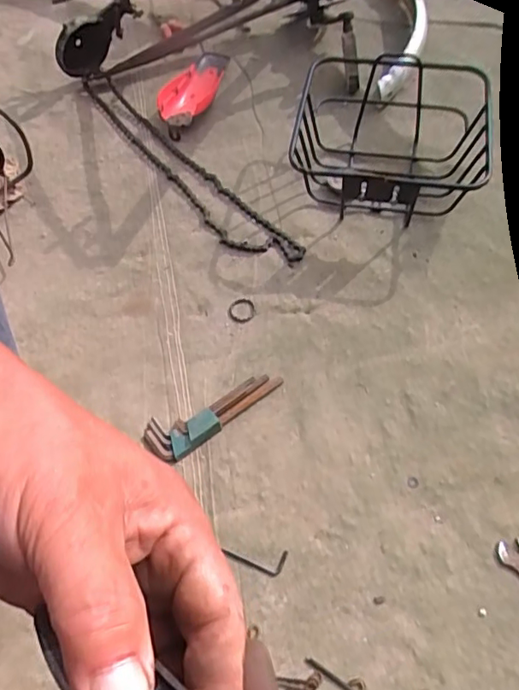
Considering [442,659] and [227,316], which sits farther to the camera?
[227,316]

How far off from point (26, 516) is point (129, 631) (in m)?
0.05

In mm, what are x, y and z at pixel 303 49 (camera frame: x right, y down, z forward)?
(74, -505, 928)

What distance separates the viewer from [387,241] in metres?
0.77

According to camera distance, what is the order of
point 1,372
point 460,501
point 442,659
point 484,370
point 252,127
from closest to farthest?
point 1,372, point 442,659, point 460,501, point 484,370, point 252,127

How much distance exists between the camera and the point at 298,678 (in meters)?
0.56

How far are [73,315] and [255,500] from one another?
357 millimetres

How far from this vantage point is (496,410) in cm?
67.2

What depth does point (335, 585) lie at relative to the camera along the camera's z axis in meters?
0.59

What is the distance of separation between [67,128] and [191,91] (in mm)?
227

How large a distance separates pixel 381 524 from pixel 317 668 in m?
0.16

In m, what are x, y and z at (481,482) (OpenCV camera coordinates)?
(0.254, 0.158, 0.637)

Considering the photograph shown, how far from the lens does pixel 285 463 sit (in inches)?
25.92

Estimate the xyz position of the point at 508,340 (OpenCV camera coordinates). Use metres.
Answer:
(0.316, -0.006, 0.705)

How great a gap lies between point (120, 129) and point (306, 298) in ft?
1.44

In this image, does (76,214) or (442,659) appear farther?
(76,214)

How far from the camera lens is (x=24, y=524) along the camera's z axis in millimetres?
164

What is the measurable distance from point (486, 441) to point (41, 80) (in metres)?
0.97

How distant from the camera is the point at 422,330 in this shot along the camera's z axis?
723 mm

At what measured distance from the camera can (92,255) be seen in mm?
807

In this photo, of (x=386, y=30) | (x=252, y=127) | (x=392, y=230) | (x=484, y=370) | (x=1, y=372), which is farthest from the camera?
(x=386, y=30)

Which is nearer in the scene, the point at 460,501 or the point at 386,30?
the point at 460,501

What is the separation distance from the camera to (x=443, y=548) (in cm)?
60.7
